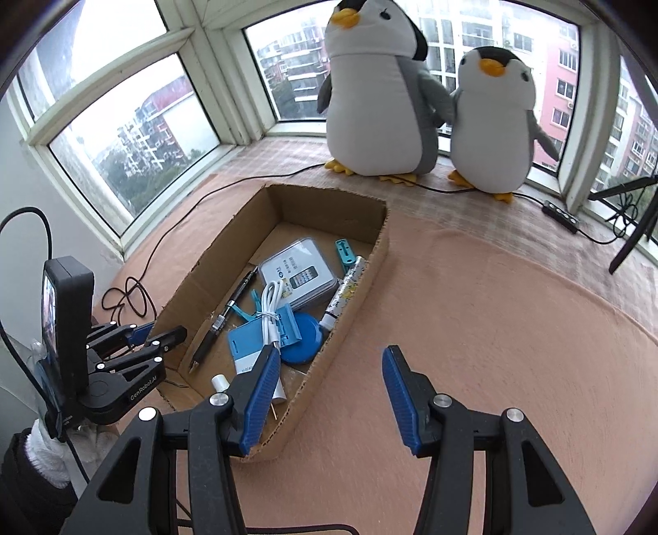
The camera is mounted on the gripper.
From this vantage point, how far off is the spot at 320,307? (Unit: millimeters) Return JSON.
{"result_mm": 255}

Distance of the spot at 471,143 from the lens? (Unit: millimeters) Return JSON.
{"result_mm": 253}

Can you tell how far the spot at 281,471 is from the camera? (Unit: millimeters) Return JSON.
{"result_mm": 181}

In this picture, how far from the camera is the spot at 324,452? (Unit: millimeters) Return JSON.
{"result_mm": 186}

Tell me if the spot at 318,486 is farther away than the spot at 205,112. Return JSON.
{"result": false}

Depth of the spot at 412,367 from the viewer? (Unit: millimeters) Return JSON.
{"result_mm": 211}

